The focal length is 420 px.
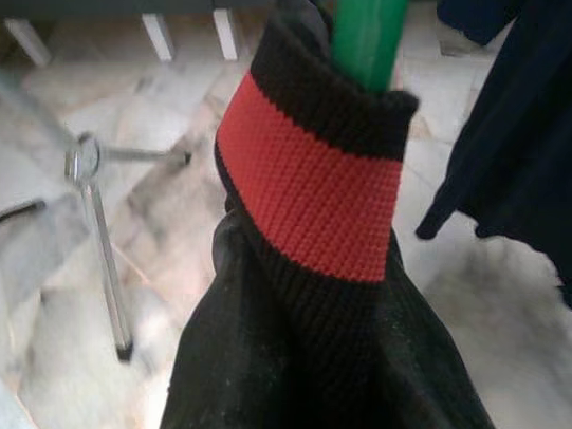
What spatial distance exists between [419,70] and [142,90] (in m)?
0.685

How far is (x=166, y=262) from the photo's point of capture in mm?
823

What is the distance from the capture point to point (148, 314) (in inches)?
30.41

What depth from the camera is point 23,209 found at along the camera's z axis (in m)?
0.862

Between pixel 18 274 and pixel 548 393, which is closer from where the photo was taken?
pixel 548 393

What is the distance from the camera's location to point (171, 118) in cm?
101.4

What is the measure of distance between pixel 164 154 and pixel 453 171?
0.552m

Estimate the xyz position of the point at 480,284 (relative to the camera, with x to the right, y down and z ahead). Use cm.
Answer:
(33.7, 12.2, 75.0)

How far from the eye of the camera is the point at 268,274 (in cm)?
6.2

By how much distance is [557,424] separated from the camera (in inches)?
25.09

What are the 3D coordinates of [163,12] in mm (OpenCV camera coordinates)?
(-265, -437, 901)

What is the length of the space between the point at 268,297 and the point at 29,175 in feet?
3.547

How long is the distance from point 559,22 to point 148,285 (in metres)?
0.725

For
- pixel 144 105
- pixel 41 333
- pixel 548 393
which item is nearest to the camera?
pixel 548 393

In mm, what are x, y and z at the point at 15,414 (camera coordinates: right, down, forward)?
(-461, 341, 701)

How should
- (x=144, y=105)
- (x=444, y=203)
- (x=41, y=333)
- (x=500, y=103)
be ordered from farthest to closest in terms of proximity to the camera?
(x=144, y=105) → (x=41, y=333) → (x=444, y=203) → (x=500, y=103)

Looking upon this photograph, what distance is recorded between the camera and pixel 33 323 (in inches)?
30.60

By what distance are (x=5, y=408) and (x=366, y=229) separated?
0.880m

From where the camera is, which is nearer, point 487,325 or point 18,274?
point 487,325

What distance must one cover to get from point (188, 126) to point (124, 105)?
0.197 m

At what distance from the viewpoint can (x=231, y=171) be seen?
2.58 inches

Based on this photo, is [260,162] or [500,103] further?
[500,103]

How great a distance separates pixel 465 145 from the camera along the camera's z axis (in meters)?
0.485
